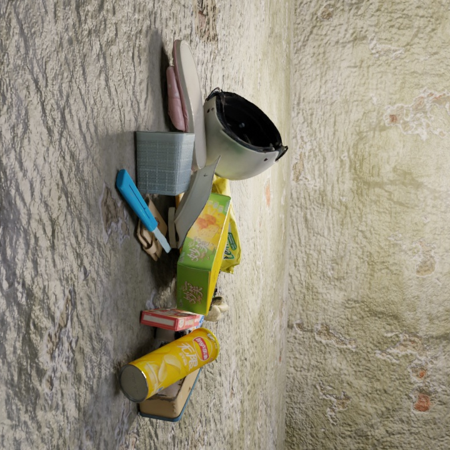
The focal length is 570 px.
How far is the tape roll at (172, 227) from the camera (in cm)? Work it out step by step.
Opposite edges: (170, 207), (174, 248)
True size ≈ 8.6 cm
Apparent size = √((174 - 170)² + (248 - 207)²) = 41 px
Distance = focal length · true size / apparent size = 570 · 8.6 / 41 = 119.6 cm
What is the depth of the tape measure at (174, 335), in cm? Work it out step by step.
Opposite edges: (155, 329), (190, 331)
True size ≈ 7.0 cm
Apparent size = √((190 - 155)² + (331 - 329)²) = 35 px
Distance = focal length · true size / apparent size = 570 · 7.0 / 35 = 114.0 cm
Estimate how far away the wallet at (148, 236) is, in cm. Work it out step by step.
Opposite edges: (145, 197), (156, 260)
True size ≈ 12.2 cm
Apparent size = √((156 - 145)² + (260 - 197)²) = 64 px
Distance = focal length · true size / apparent size = 570 · 12.2 / 64 = 108.7 cm
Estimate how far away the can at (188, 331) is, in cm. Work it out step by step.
Opposite edges: (174, 338), (203, 316)
True size ≈ 8.3 cm
Apparent size = √((203 - 174)² + (338 - 316)²) = 36 px
Distance = focal length · true size / apparent size = 570 · 8.3 / 36 = 131.4 cm
